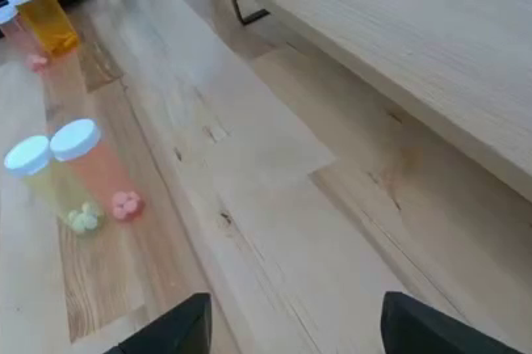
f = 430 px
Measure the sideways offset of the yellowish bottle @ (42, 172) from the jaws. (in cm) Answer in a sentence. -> Seen from the wrist camera, the yellowish bottle @ (42, 172) is offset from the fingertips by 13.1cm to the left.
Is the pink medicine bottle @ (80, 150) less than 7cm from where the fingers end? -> no
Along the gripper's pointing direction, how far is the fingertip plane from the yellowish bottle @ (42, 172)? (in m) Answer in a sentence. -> Counting only the direction the gripper points, the yellowish bottle @ (42, 172) is ahead of the jaw tips by 0.135m.
